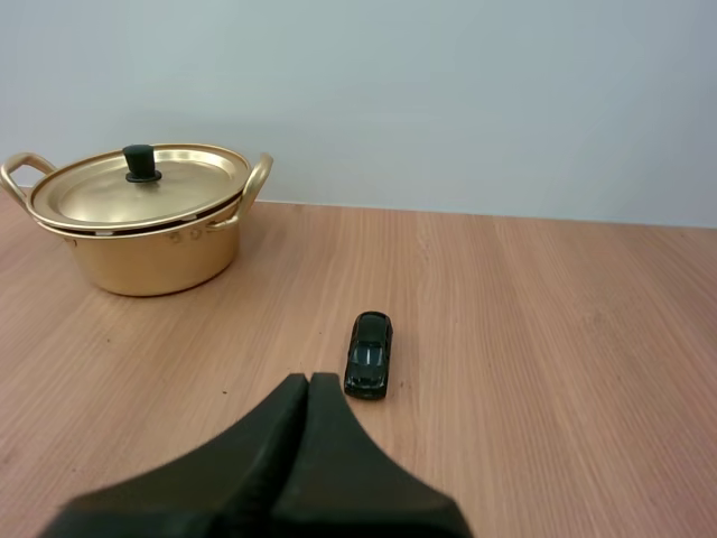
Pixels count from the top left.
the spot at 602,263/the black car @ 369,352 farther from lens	the spot at 602,263
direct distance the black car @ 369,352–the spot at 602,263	26.4 cm
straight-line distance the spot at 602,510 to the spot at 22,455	30.8 cm
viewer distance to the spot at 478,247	42.7 cm
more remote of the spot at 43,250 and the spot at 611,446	the spot at 43,250
